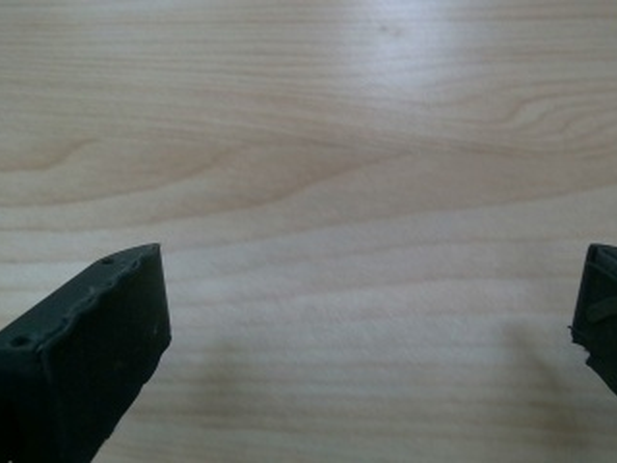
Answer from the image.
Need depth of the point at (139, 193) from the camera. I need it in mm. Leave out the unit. 142
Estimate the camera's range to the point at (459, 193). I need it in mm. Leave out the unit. 132
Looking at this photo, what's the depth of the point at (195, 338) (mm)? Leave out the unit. 117
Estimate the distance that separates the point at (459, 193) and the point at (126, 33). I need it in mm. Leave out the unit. 153
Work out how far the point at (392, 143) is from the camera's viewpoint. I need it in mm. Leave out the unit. 143
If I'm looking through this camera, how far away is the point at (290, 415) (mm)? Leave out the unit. 106
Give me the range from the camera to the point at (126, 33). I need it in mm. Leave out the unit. 182
